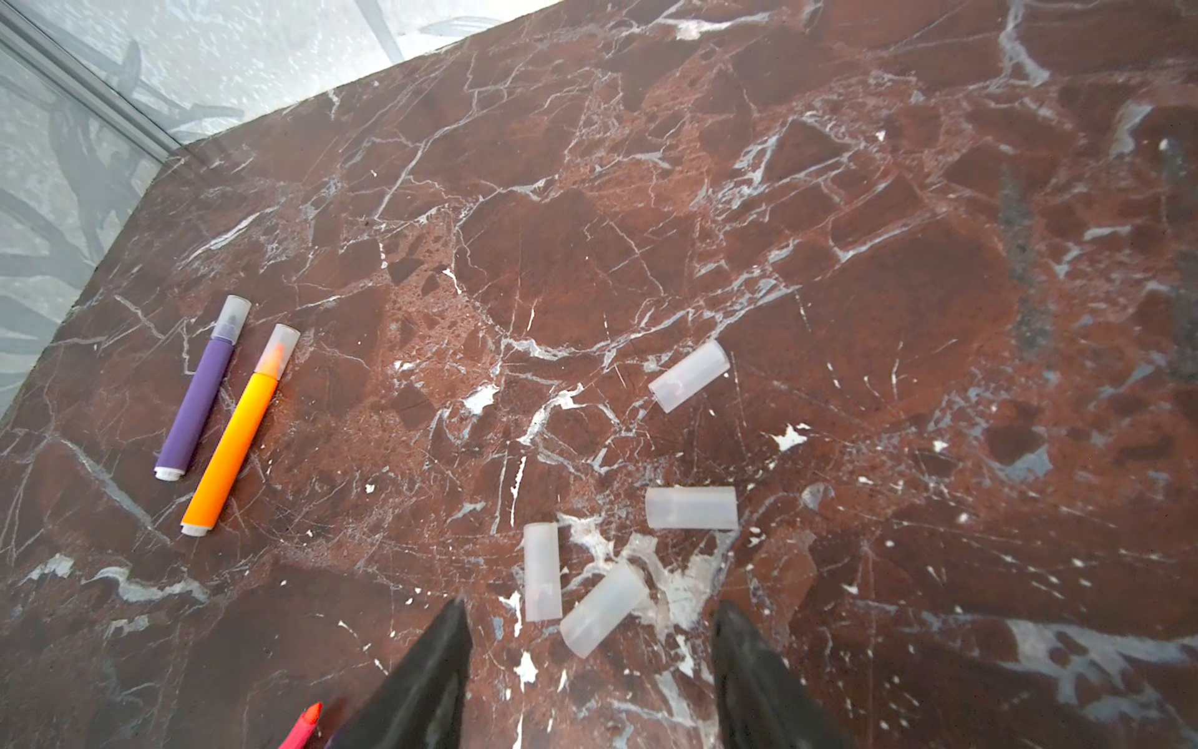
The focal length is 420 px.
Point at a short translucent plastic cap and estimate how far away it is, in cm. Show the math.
Location: (705, 365)
Edge pixels: (657, 399), (723, 351)
Size in the image = √((723 - 657)² + (399 - 351)²) = 82 px
Physical size ≈ 3.7 cm
Depth = focal length · physical size / size in the image = 420 · 3.7 / 82 = 19.0 cm
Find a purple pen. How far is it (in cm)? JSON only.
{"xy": [218, 352], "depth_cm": 32.0}
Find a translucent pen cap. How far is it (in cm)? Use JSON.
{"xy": [284, 336], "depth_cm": 30.2}
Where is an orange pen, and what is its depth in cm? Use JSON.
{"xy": [226, 461], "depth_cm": 26.7}
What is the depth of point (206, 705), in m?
0.215
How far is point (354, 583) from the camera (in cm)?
21.6
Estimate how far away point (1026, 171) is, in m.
0.191
